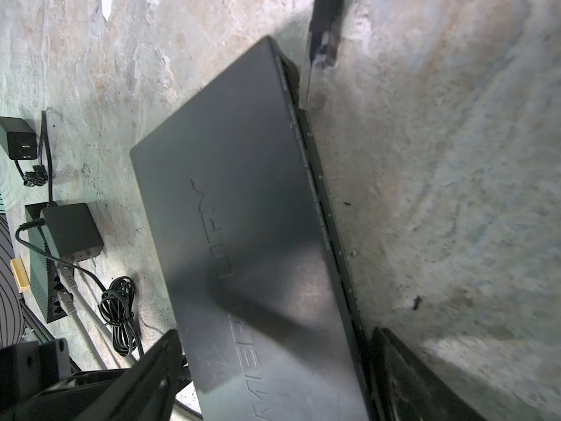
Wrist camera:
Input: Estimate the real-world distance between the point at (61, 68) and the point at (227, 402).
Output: 0.302m
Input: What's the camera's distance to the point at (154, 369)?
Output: 0.081m
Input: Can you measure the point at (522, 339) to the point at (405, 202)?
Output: 0.050m
